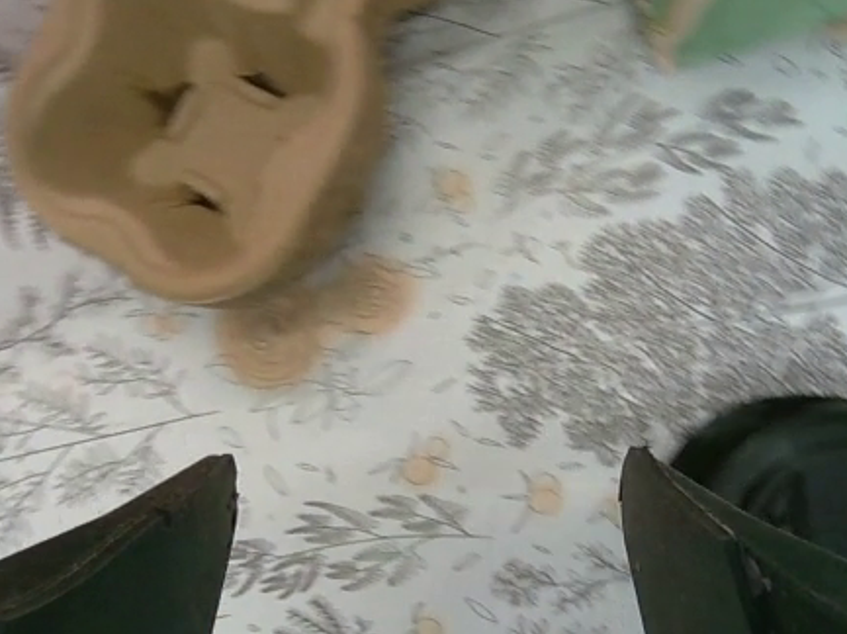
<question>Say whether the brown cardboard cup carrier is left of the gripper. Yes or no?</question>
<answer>Yes.</answer>
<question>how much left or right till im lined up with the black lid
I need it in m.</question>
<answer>0.133 m right or so.</answer>
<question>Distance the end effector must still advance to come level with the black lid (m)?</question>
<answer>About 0.048 m, forward only.</answer>
